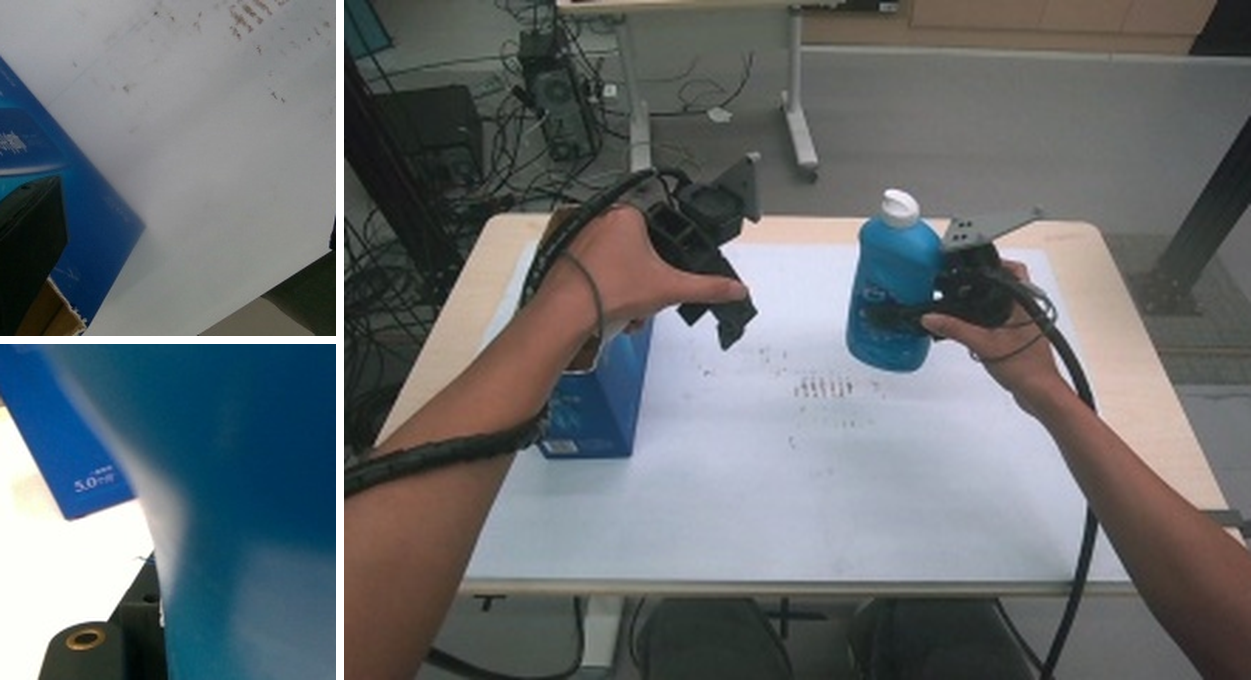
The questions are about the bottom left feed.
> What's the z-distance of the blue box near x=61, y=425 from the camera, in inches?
13.9 inches.
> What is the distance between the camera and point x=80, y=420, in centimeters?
35.4 centimeters.
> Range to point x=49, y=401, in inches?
13.4 inches.
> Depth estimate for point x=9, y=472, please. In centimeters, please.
49.3 centimeters.
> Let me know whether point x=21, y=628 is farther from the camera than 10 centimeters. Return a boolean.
True
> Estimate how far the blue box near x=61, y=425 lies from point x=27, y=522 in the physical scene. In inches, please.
4.3 inches.
